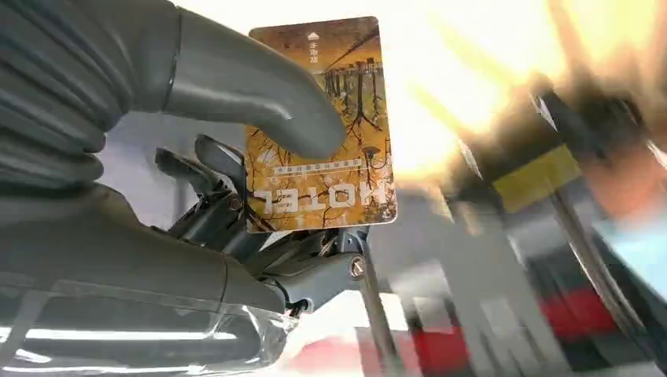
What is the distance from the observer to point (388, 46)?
0.236 metres

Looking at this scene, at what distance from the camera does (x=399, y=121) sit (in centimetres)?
31.6

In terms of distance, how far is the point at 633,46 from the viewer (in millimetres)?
284

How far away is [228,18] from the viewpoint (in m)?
0.195

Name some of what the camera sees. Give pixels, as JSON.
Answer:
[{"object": "orange hotel card", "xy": [362, 126]}]

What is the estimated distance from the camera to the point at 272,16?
199mm

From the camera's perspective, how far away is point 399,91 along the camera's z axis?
0.920 ft
